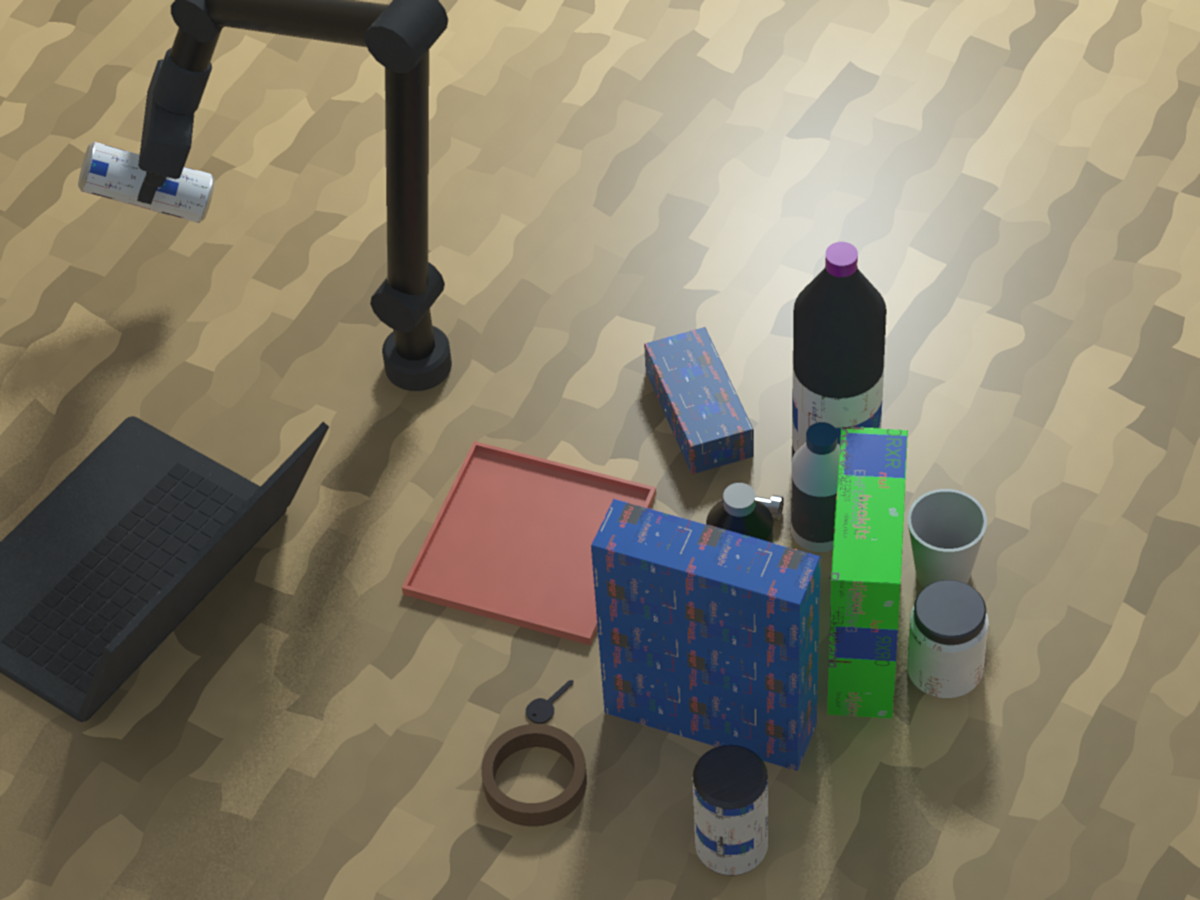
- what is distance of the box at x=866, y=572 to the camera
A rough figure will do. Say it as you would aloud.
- two hundred forty-seven centimetres
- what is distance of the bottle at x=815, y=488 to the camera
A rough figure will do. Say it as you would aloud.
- two hundred sixty-eight centimetres
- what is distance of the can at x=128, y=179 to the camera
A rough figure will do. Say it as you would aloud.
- two hundred ninety centimetres
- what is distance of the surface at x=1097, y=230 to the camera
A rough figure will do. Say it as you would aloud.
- three hundred one centimetres
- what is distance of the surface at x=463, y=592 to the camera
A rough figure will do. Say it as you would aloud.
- two hundred seventy-four centimetres
